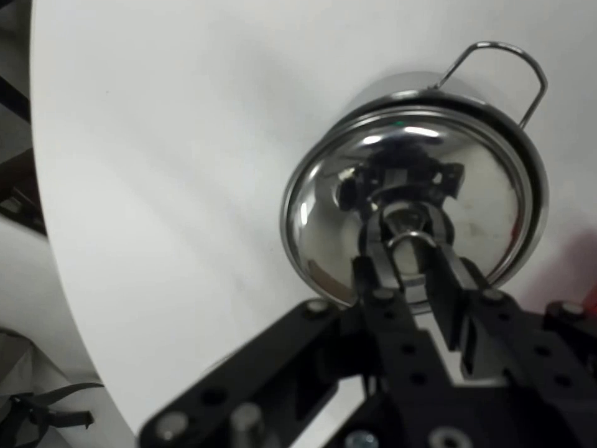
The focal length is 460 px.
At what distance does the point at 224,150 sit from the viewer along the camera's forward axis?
0.851 ft

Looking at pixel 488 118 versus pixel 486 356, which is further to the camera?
pixel 488 118

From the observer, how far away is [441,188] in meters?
0.178

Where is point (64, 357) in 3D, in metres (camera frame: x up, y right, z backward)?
(-0.186, -0.325, -0.656)

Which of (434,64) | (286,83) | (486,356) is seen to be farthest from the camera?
(286,83)

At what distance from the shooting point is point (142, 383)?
0.362 m

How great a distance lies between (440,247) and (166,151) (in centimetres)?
17.4

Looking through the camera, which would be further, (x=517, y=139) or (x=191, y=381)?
(x=191, y=381)

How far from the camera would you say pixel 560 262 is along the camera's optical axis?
0.239m

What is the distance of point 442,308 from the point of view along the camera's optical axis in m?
0.153

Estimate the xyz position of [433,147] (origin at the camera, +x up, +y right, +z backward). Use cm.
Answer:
(2.9, 5.2, -17.3)

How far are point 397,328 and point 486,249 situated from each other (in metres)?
0.099

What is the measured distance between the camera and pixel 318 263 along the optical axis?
0.197 m

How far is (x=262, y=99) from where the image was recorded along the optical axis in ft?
0.793

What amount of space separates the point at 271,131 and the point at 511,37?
0.410 ft

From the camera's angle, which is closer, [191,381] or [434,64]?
[434,64]

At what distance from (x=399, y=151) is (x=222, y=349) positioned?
0.212 m

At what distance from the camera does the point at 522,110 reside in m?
0.212

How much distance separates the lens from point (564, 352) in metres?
0.096

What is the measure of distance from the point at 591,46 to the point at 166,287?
0.276 meters

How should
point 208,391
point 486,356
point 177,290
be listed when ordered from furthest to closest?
1. point 177,290
2. point 486,356
3. point 208,391

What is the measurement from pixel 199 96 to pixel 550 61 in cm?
17.4

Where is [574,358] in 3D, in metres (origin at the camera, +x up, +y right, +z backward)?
(-0.029, 0.059, -0.094)
